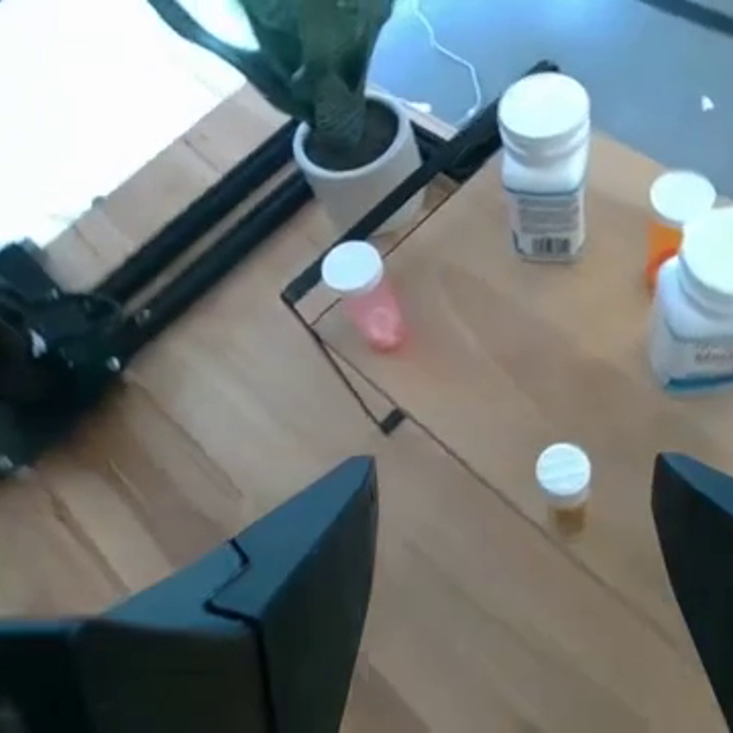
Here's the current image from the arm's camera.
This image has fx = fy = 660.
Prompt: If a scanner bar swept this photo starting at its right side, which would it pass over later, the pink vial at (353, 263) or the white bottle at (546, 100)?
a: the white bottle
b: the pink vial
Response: b

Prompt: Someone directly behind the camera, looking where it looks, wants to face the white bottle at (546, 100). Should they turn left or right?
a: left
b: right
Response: b

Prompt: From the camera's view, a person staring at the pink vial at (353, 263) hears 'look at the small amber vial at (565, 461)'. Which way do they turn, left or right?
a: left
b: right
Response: b

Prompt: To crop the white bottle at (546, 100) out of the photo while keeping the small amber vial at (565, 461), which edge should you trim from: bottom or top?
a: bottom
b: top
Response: b

